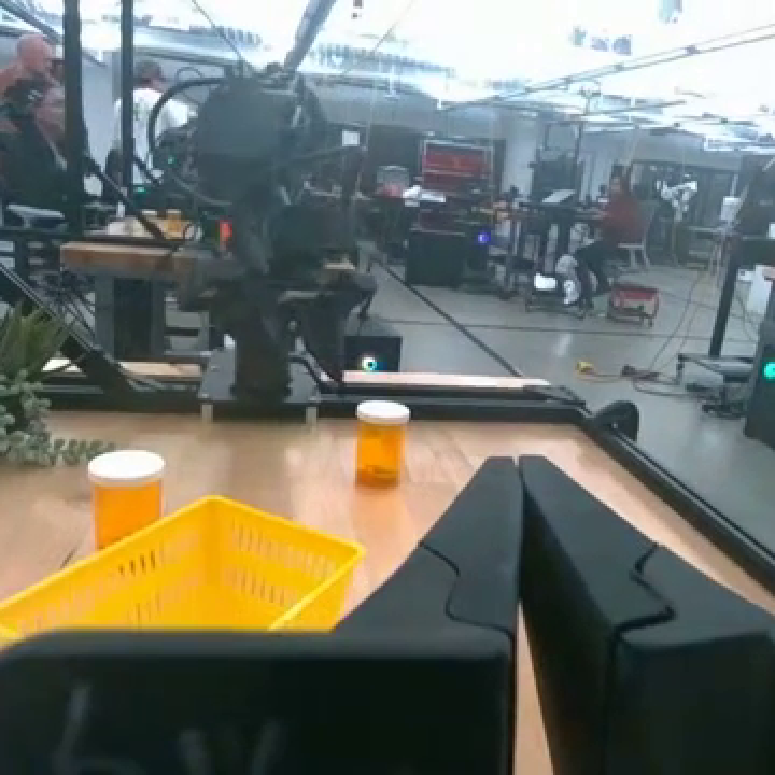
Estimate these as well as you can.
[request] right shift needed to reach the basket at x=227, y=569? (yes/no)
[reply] No
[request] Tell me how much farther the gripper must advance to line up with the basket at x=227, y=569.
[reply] About 26.0 cm
